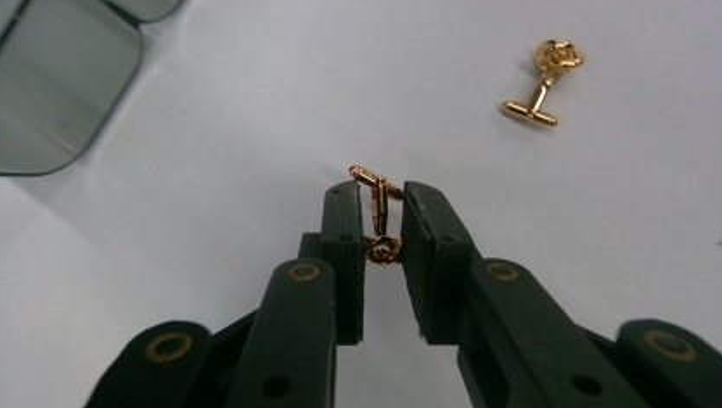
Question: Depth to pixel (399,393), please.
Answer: 13.0 cm.

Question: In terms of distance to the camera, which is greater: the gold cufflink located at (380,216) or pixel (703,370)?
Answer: The gold cufflink located at (380,216).

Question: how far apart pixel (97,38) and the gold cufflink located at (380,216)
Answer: 12.0 cm.

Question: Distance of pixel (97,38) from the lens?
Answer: 12.9 cm.

